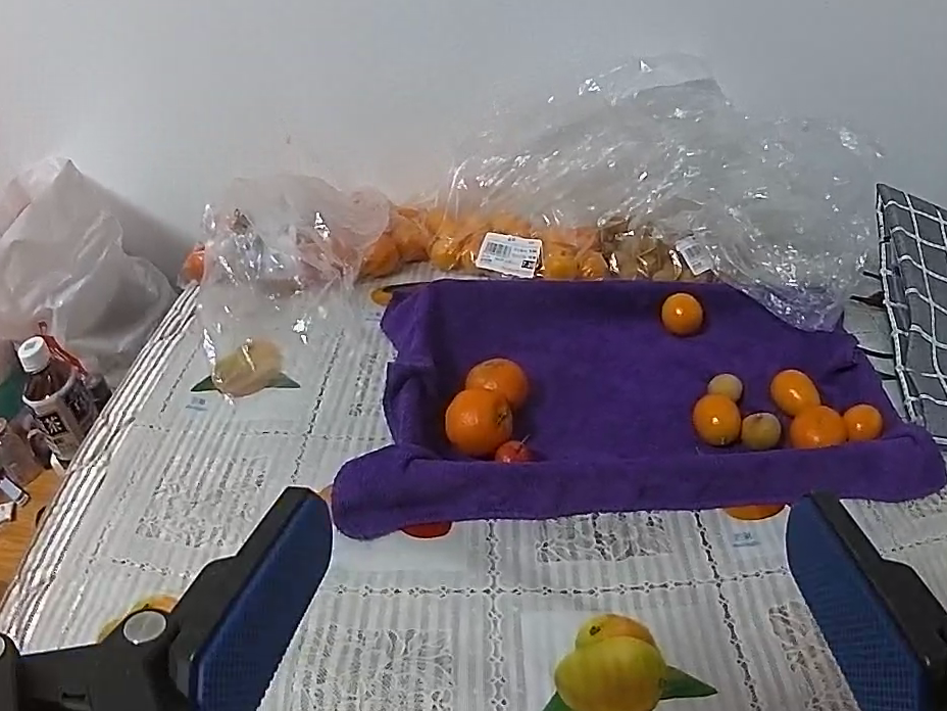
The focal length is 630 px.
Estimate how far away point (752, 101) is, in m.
0.62
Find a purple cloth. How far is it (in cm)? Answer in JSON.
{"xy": [617, 383], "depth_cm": 45.9}
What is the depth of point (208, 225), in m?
0.50
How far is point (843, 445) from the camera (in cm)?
36.4
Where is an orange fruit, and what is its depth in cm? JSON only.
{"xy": [481, 416], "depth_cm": 37.0}
